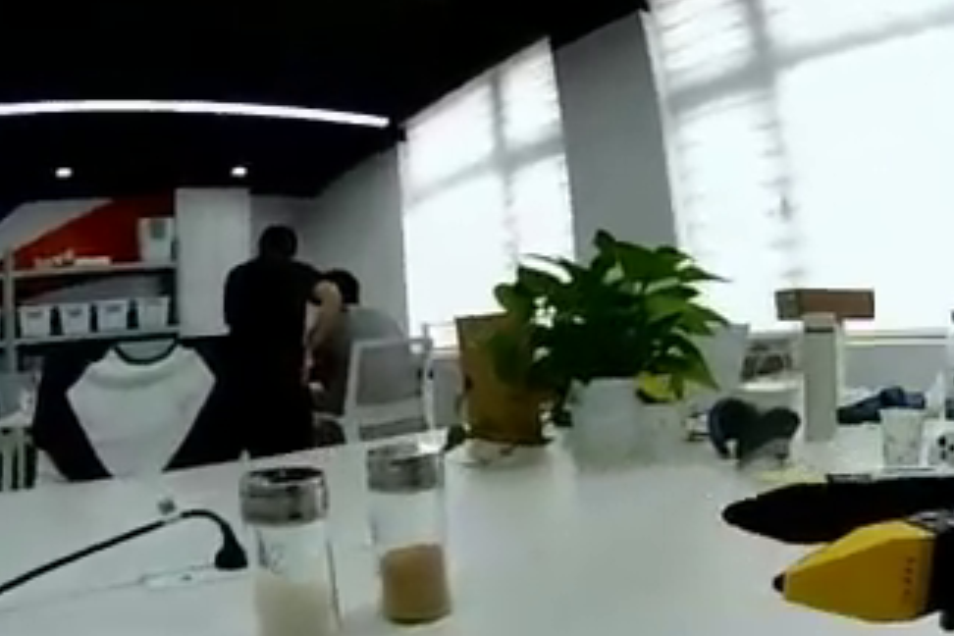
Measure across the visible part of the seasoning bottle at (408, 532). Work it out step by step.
Actual size ≈ 4.9 cm
Edge pixels: (372, 535), (442, 530)
Size in the image = √((442 − 372)² + (535 − 530)²) = 70 px
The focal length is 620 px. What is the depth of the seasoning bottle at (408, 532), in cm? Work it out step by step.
Distance from the camera = focal length × actual size / size in the image = 620 × 4.9 / 70 = 43.4 cm
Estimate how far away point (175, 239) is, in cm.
488.8
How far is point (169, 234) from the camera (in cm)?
483.5
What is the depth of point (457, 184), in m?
3.876
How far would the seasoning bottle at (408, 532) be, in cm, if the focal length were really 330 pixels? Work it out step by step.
Distance from the camera = focal length × actual size / size in the image = 330 × 4.9 / 70 = 23.1 cm
